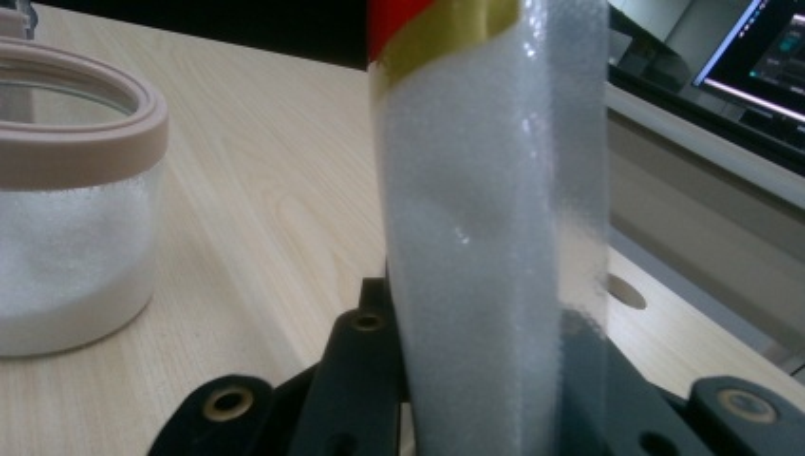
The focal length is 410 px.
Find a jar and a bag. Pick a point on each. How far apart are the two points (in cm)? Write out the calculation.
Jar: pixel (65, 208), depth ≈ 12.6 cm
Bag: pixel (494, 236), depth ≈ 5.6 cm
Offset across the image ≈ 11.7 cm
Depth offset = 12.6 − 5.6 = 7.0 cm
Distance = √(offset across the image² + depth offset²) = √(11.7² + 7.0²) = 13.6 cm
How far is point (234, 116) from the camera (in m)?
0.387
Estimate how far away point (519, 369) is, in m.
0.057
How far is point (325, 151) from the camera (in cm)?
39.9
